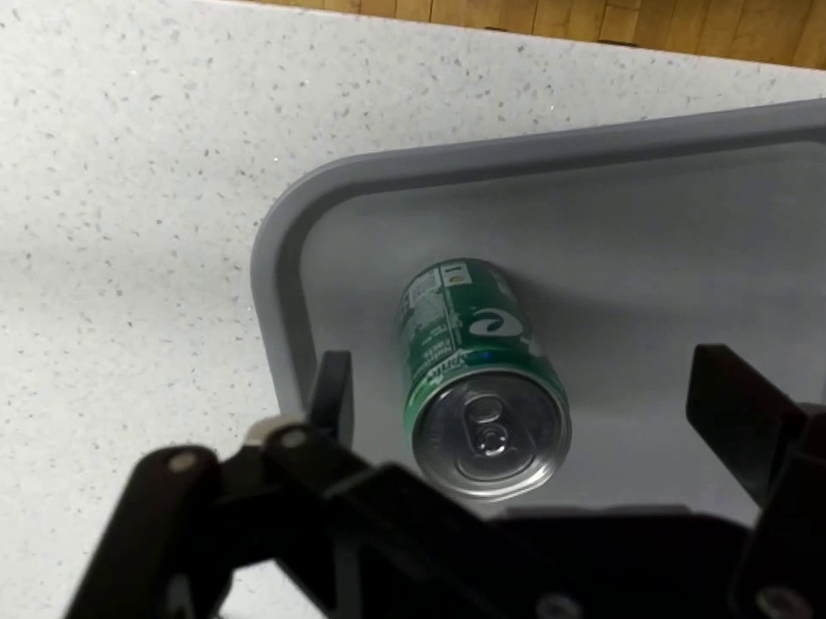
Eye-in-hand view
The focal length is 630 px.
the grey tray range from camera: 30 cm
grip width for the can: 5 cm
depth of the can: 21 cm
